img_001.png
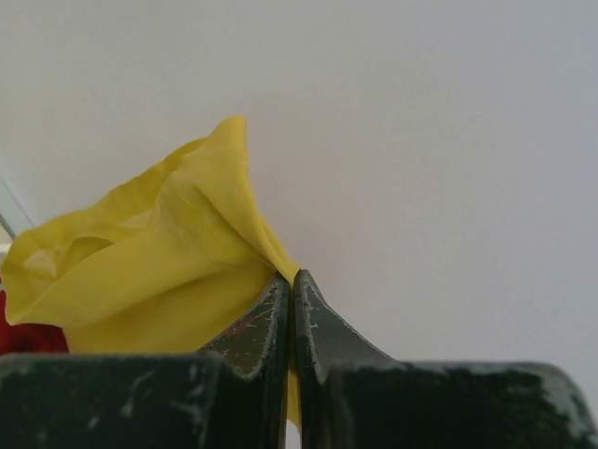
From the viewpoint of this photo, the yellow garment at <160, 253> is 173 mm away.
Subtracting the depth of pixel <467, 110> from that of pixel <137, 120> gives 97 mm.
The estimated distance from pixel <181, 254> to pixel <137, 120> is 212 mm.
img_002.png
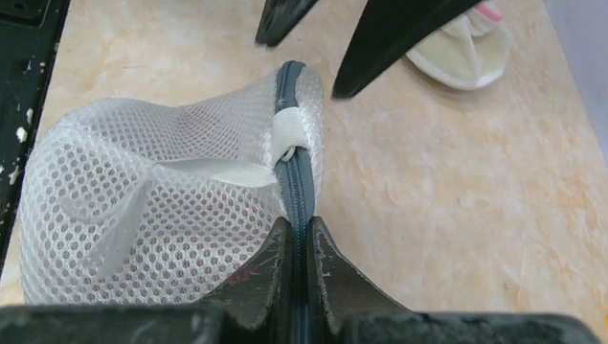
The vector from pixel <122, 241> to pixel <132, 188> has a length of 22 mm.
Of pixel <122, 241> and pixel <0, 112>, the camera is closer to pixel <122, 241>.
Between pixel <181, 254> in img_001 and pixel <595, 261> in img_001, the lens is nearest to pixel <181, 254> in img_001.
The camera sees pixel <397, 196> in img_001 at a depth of 271 mm.
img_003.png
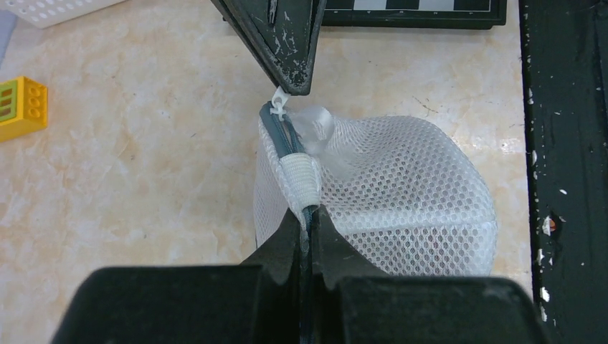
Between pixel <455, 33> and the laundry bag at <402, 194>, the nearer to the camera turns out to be the laundry bag at <402, 194>.
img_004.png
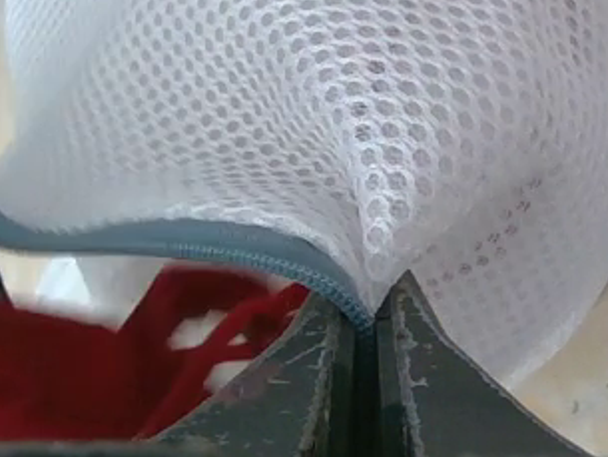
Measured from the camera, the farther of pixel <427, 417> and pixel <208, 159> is pixel <208, 159>.
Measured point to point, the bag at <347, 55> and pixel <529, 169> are 39 mm apart.
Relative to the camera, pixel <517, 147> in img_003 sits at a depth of 303 mm.
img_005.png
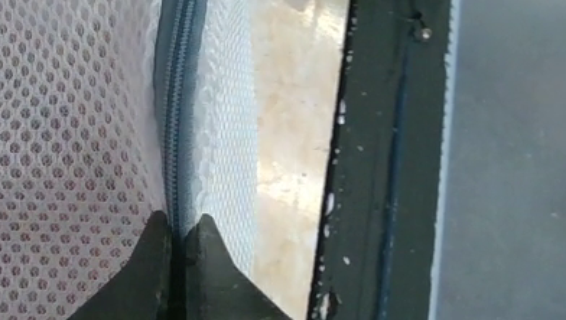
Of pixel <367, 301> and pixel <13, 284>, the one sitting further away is pixel <367, 301>.
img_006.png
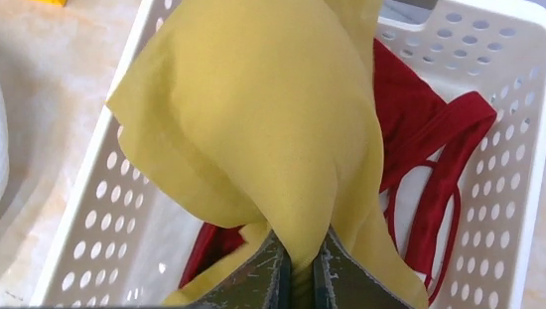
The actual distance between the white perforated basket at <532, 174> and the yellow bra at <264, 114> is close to 144 mm.
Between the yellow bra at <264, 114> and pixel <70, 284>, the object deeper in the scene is pixel <70, 284>.
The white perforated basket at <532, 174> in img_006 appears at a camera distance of 190 mm.
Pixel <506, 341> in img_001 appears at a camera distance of 272 mm.
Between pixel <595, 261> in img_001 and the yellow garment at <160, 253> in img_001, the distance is 248 mm.
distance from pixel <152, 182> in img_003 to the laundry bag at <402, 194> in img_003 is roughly 313 mm
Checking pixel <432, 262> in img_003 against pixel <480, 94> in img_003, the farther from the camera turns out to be pixel <480, 94> in img_003.
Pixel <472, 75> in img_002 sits 484 mm from the camera.
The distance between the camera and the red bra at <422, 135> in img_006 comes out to 242 mm.
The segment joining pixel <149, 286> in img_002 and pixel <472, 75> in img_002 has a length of 447 mm.
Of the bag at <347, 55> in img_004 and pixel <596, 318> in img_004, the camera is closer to the bag at <347, 55> in img_004.
